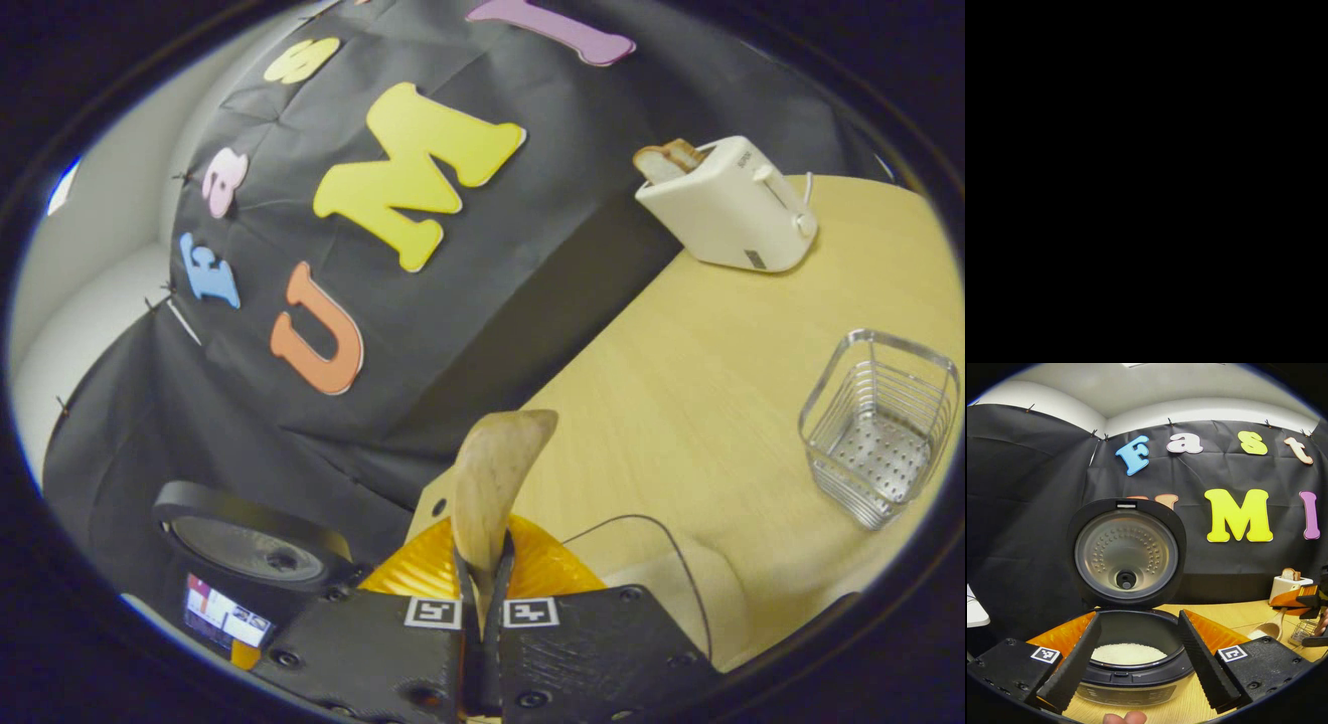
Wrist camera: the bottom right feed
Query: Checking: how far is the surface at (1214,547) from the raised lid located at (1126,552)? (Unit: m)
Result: 0.535
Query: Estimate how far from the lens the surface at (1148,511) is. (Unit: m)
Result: 0.259
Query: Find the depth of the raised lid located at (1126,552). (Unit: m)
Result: 0.304
